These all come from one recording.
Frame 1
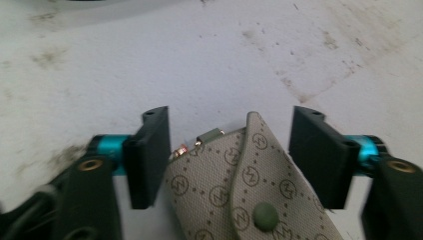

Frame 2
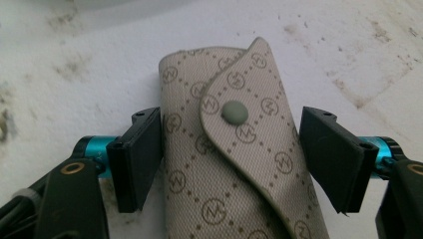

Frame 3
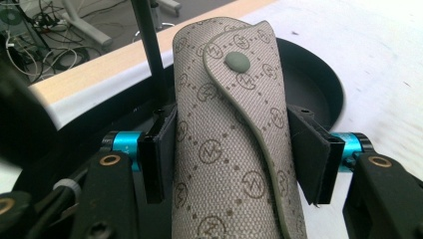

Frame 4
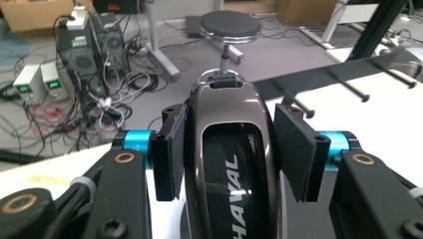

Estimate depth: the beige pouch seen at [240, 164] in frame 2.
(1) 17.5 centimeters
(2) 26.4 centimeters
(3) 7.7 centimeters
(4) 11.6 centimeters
(3) 7.7 centimeters
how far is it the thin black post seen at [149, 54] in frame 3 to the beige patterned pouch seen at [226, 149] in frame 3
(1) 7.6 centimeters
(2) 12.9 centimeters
(2) 12.9 centimeters
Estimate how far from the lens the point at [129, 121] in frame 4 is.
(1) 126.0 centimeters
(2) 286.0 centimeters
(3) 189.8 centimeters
(1) 126.0 centimeters
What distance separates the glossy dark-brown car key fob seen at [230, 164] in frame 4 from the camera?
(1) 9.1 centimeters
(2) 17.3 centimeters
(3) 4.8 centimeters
(1) 9.1 centimeters
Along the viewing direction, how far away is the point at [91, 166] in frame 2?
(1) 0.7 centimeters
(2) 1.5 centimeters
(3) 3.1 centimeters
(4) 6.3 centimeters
(4) 6.3 centimeters
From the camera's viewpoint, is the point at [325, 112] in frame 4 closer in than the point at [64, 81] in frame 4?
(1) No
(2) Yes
(2) Yes
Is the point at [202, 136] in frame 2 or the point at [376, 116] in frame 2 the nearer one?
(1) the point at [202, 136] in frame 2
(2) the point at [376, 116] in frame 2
(1) the point at [202, 136] in frame 2
